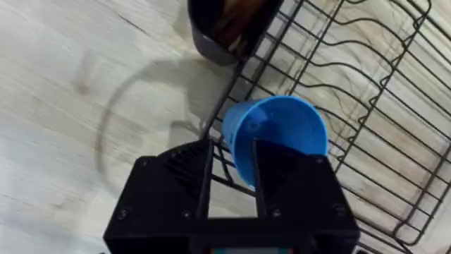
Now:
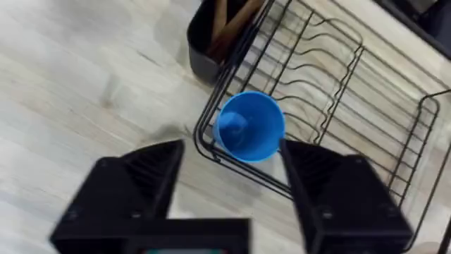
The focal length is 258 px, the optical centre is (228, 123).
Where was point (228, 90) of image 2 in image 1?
[243, 73]
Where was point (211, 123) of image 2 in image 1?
[219, 115]
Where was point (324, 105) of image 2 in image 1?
[363, 91]
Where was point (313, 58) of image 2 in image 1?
[359, 28]
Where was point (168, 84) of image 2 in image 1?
[163, 62]
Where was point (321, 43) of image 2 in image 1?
[373, 9]
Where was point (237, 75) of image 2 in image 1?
[256, 53]
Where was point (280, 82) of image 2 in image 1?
[312, 62]
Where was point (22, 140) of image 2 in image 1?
out of view
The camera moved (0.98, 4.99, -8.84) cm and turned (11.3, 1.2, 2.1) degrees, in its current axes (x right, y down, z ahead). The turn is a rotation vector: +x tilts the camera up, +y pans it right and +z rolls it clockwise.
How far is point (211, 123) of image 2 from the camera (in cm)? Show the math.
In image 1: (219, 115)
Lens distortion: small
With the camera's turn undone = (219, 115) rotated by (-11.3, -1.2, -2.1) degrees = (214, 167)
Shift in y = 167 − 123 = 44 px
Pixels from centre = 167 − 123 = 44 px
Depth = (focal length × move down − pixels from centre × move ahead) / shift = (258 × 4.99 − 44 × (-8.84)) / 44 = (1287.42 − (-388.96)) / 44 = 1676.38 / 44 = 38.1 cm
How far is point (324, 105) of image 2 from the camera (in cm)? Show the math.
In image 1: (363, 91)
Lens distortion: small
With the camera's turn undone = (363, 91) rotated by (-11.3, -1.2, -2.1) degrees = (355, 137)
Shift in y = 137 − 105 = 32 px
Pixels from centre = 137 − 123 = 14 px
Depth = (focal length × move down − pixels from centre × move ahead) / shift = (258 × 4.99 − 14 × (-8.84)) / 32 = (1287.42 − (-123.76)) / 32 = 1411.18 / 32 = 44.1 cm
